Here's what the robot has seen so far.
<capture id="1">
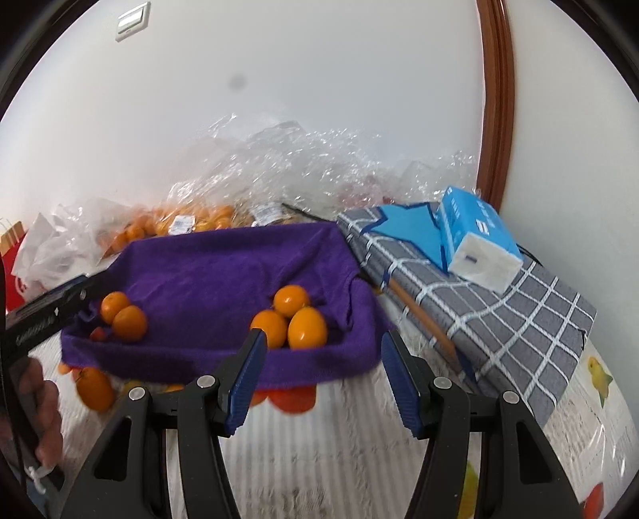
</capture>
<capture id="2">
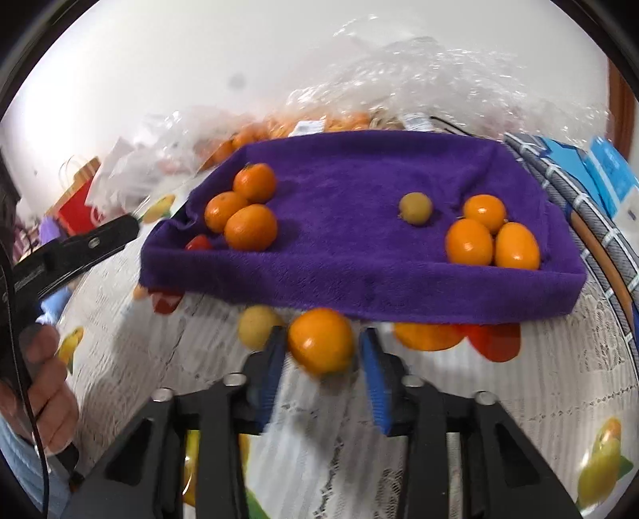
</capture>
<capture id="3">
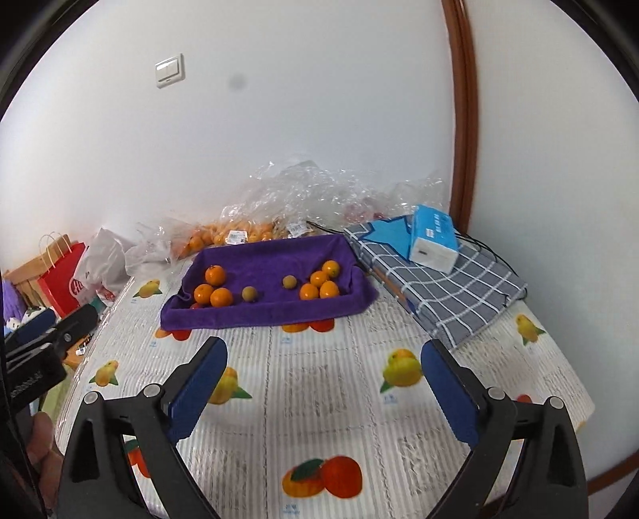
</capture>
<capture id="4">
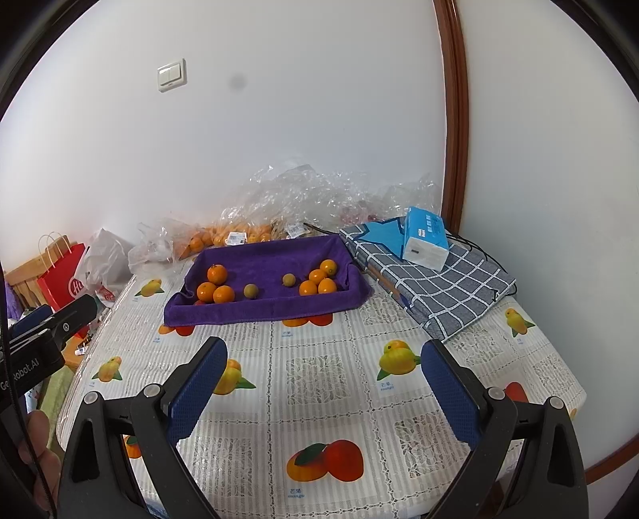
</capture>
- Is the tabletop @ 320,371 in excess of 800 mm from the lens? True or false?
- false
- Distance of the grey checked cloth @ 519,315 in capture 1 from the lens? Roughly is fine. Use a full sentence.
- Along the camera's viewing axis, the grey checked cloth @ 519,315 in capture 1 is 209 mm out.
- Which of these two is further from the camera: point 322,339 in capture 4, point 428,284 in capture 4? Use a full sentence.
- Comparing point 322,339 in capture 4 with point 428,284 in capture 4, the object at greater depth is point 428,284 in capture 4.
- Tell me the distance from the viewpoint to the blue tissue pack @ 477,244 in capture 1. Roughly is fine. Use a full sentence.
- From where the picture was taken, the blue tissue pack @ 477,244 in capture 1 is about 221 mm away.
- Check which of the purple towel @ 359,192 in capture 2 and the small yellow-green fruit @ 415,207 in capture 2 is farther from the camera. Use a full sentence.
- Comparing the small yellow-green fruit @ 415,207 in capture 2 and the purple towel @ 359,192 in capture 2, the more distant object is the purple towel.
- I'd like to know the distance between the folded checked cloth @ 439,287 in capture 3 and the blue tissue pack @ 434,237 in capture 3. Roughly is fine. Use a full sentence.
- Measured point to point, the folded checked cloth @ 439,287 in capture 3 and the blue tissue pack @ 434,237 in capture 3 are 92 mm apart.
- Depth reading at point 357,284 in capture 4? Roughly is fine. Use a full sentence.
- From the lens, point 357,284 in capture 4 is about 418 mm away.
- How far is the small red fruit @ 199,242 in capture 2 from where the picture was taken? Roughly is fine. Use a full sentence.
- The camera depth at the small red fruit @ 199,242 in capture 2 is 181 mm.
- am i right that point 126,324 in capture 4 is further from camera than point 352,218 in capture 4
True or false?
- false
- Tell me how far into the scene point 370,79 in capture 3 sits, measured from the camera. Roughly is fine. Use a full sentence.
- The camera sees point 370,79 in capture 3 at a depth of 488 mm.
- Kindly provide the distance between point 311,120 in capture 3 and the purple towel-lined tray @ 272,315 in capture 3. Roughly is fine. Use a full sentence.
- The actual distance between point 311,120 in capture 3 and the purple towel-lined tray @ 272,315 in capture 3 is close to 491 mm.
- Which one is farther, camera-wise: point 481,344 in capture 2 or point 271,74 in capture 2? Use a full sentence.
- Seen from the camera, of point 481,344 in capture 2 and point 271,74 in capture 2 the further one is point 271,74 in capture 2.
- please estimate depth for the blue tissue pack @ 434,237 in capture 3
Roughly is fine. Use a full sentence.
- From where the picture was taken, the blue tissue pack @ 434,237 in capture 3 is about 415 mm away.
